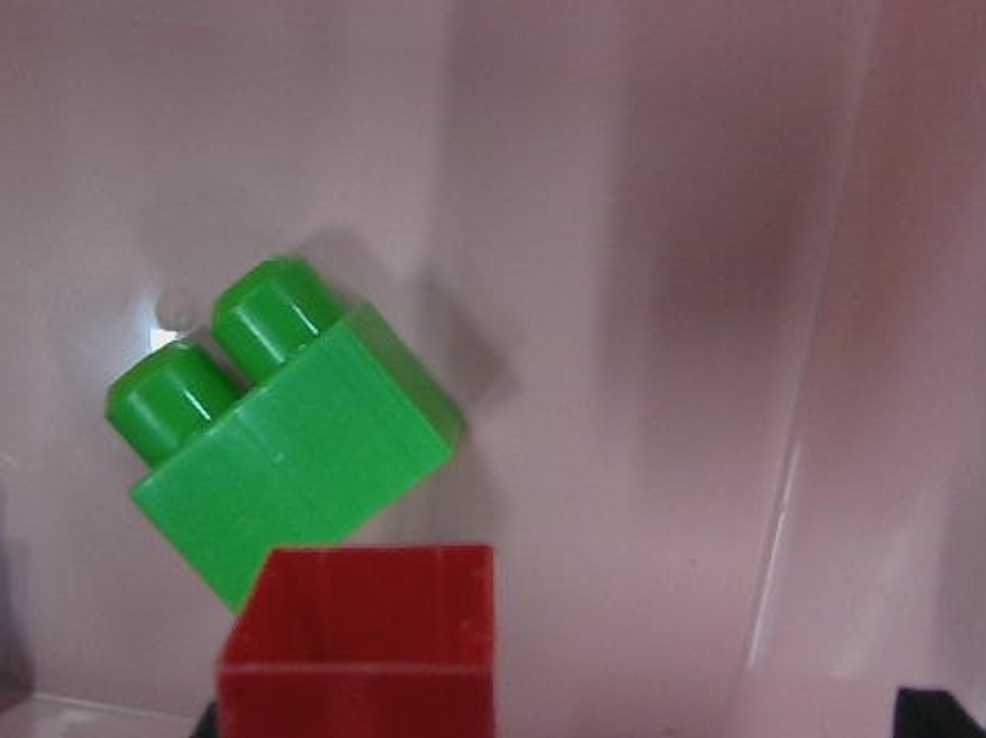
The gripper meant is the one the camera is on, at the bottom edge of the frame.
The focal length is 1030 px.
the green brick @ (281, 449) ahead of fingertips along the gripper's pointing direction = 64 millimeters.
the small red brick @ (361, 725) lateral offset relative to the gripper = Left by 28 millimeters.
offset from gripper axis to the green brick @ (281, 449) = Left by 58 millimeters, then up by 29 millimeters.
